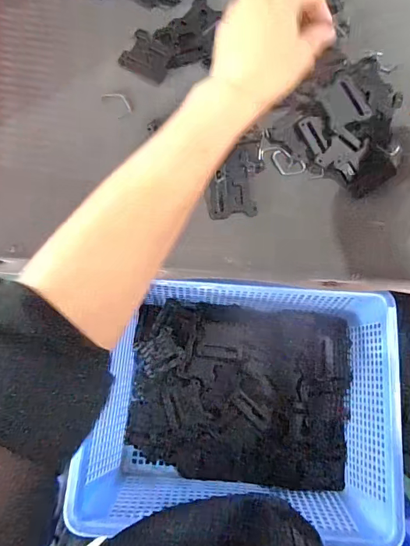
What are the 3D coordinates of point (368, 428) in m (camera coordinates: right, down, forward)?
(0.173, 0.163, 0.429)

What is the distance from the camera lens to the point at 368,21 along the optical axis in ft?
1.374

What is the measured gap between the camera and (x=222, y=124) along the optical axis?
0.266 m

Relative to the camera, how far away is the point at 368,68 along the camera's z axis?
381 mm

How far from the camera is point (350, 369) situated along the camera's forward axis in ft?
1.541

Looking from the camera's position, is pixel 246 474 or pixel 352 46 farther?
pixel 246 474

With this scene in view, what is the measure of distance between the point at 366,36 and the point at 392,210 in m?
0.191

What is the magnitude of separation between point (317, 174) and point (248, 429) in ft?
0.939

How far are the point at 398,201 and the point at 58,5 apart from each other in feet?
1.323

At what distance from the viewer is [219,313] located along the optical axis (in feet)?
1.559

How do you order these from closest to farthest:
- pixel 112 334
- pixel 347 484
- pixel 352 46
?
pixel 112 334 → pixel 352 46 → pixel 347 484

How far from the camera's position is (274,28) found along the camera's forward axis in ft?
0.863

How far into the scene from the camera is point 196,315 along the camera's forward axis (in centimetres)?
47.6

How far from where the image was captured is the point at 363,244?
0.377 meters

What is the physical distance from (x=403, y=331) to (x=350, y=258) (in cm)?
17.1

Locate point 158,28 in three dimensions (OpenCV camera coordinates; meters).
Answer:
(-0.047, -0.251, 0.406)

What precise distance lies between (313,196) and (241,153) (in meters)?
0.080

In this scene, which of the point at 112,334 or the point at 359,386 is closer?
the point at 112,334

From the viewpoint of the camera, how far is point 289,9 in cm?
26.7

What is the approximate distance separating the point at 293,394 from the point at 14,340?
329mm

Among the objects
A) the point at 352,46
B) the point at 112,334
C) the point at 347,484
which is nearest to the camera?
the point at 112,334

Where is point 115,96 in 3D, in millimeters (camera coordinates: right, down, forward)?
(-89, -176, 402)
